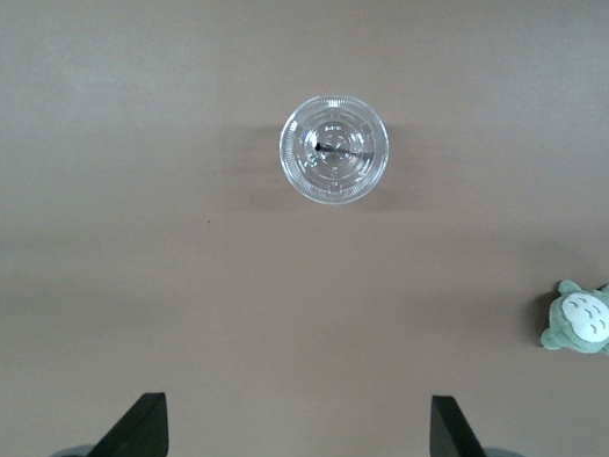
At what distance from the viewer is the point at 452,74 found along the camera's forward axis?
52.4cm

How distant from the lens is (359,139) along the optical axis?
40.9 cm

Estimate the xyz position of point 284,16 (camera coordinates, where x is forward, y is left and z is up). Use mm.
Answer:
(523, 22, 243)

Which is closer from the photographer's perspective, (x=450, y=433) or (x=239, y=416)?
(x=450, y=433)

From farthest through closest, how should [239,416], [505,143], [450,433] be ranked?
[239,416] → [505,143] → [450,433]

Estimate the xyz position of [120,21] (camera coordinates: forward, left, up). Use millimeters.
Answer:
(533, 210, 237)

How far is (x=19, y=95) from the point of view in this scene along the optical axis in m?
0.555

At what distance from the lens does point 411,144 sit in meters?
0.542

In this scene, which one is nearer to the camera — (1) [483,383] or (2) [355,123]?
(2) [355,123]

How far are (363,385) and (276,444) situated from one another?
154mm

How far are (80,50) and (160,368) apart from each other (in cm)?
40.9

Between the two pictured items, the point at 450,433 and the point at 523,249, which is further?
the point at 523,249

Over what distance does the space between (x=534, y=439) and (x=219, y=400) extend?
17.77 inches

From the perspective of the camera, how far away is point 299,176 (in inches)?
16.45

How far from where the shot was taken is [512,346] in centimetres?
58.6

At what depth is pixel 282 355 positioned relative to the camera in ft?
1.981

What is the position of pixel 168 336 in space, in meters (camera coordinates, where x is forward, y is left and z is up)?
(0.606, 0.180, -0.145)

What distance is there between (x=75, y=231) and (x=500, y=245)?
1.774 feet

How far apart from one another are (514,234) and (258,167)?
1.098 ft

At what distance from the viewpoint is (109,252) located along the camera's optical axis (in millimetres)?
587

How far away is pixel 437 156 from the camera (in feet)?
1.783

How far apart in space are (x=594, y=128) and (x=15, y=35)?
69.3 cm

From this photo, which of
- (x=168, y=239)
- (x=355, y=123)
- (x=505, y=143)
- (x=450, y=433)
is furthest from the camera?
(x=168, y=239)
